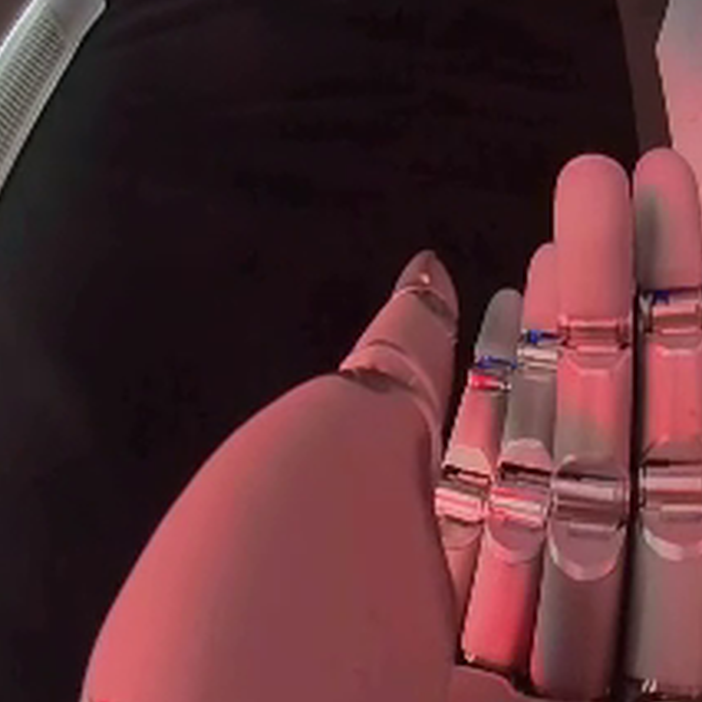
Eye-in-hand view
Please identify which of the spot at pixel (166, 90) and the spot at pixel (436, 130) is nearest the camera. spot at pixel (436, 130)
does the spot at pixel (47, 1) sit further than 60cm away from the lens
(yes/no) Yes
How far away from the viewer does the spot at pixel (14, 552) sit (centimeters)? Just the number. 71.5
ok so the spot at pixel (70, 298) and the spot at pixel (182, 337), which one is further away from the camera in this shot spot at pixel (70, 298)
How far from the camera would you say the spot at pixel (407, 64) is (centimeters)? Just the number. 81.0
Give an estimate of the distance between the spot at pixel (182, 337) and the spot at pixel (70, 298). Report lengths in centimeters. Just the number. 35.1
The spot at pixel (47, 1) and the spot at pixel (407, 64): distance (centimeters)? Just the number. 130.2
